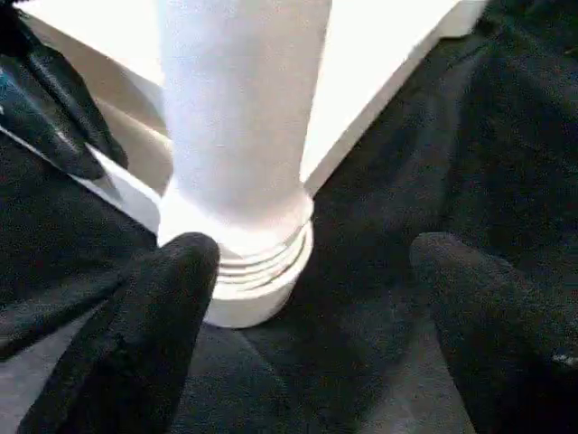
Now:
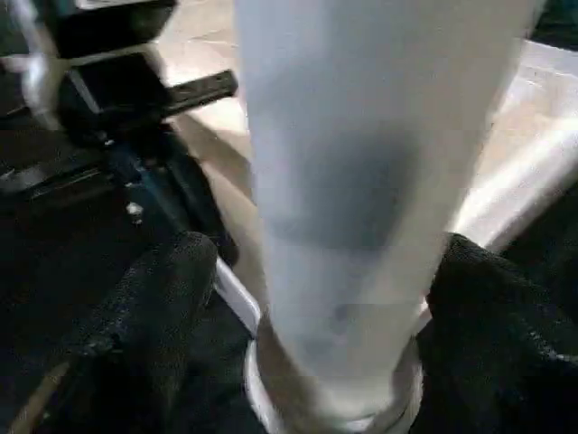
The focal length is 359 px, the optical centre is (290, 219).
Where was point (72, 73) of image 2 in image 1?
out of view
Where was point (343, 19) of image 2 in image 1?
out of view
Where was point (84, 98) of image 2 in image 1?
out of view
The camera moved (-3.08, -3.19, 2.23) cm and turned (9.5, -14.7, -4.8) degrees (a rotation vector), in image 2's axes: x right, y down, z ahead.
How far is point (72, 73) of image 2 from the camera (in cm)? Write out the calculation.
Match in image 1: out of view, so can't triangulate
Depth by eye ~ 17.0 cm
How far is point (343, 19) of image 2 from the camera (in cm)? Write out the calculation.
Match in image 1: out of view, so can't triangulate
Depth by eye ~ 3.9 cm
